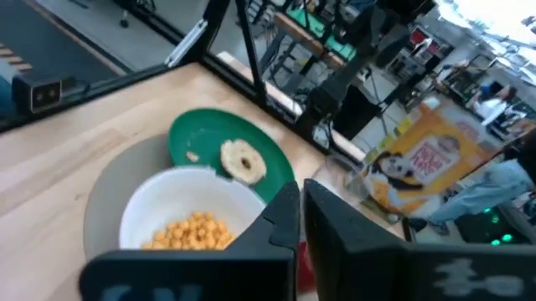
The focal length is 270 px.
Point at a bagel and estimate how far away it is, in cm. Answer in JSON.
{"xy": [243, 162], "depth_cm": 52.1}
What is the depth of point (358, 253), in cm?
5.4
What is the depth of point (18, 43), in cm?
172.8
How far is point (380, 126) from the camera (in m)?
3.444
